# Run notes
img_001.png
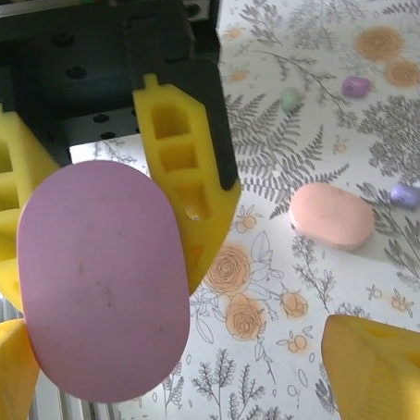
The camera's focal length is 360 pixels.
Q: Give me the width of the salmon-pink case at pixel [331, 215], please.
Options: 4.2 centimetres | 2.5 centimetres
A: 4.2 centimetres
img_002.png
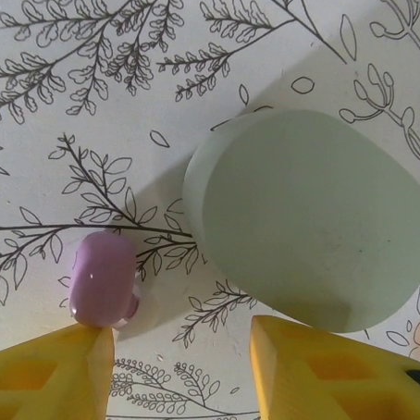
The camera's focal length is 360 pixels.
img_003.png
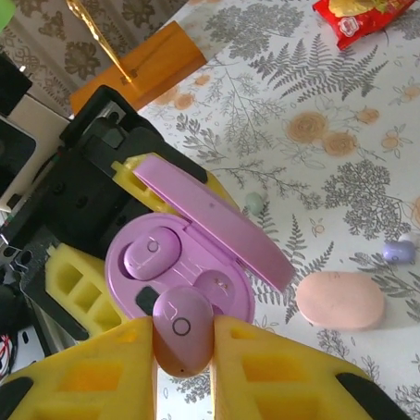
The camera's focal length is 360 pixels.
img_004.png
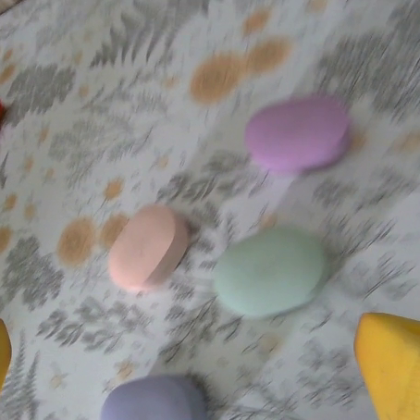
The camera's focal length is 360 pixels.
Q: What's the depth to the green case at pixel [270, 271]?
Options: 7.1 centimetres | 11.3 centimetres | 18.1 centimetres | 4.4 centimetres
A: 18.1 centimetres
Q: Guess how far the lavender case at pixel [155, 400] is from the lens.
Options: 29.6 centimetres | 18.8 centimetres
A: 18.8 centimetres
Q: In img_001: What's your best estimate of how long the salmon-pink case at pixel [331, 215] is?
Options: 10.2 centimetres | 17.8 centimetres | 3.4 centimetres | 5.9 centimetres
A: 5.9 centimetres
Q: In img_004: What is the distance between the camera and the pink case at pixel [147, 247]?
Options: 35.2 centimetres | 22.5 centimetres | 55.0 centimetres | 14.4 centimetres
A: 22.5 centimetres
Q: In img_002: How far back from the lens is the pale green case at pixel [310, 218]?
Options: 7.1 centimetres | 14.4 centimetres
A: 7.1 centimetres
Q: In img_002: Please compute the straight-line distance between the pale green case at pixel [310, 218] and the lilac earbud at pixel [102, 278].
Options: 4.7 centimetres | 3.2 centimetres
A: 4.7 centimetres
